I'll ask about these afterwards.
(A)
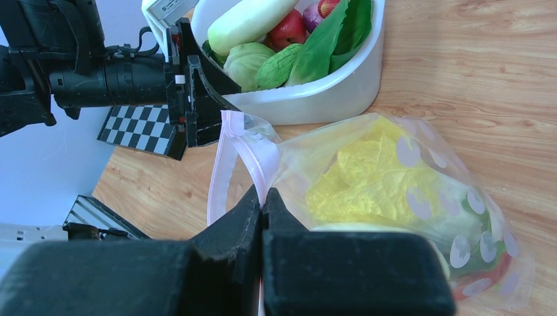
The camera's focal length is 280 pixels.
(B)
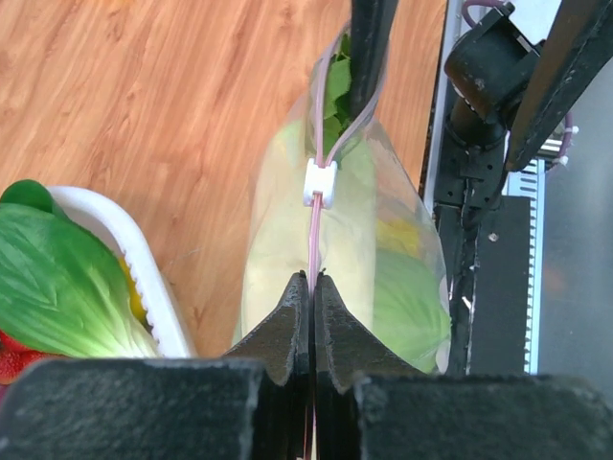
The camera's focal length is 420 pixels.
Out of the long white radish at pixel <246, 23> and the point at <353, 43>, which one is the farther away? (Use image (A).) That would be the long white radish at pixel <246, 23>.
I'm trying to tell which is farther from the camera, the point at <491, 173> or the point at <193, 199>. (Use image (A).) It would be the point at <193, 199>.
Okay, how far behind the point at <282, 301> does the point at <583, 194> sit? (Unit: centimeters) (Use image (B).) 33.2 cm more distance.
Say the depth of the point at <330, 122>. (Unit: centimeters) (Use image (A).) It's 47.0 cm away.
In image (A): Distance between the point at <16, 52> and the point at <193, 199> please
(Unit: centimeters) 37.9 cm or so.
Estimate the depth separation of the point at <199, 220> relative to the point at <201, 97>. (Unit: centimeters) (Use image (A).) 25.3 cm.
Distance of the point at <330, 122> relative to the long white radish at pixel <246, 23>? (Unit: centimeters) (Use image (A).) Straight line: 21.8 cm.
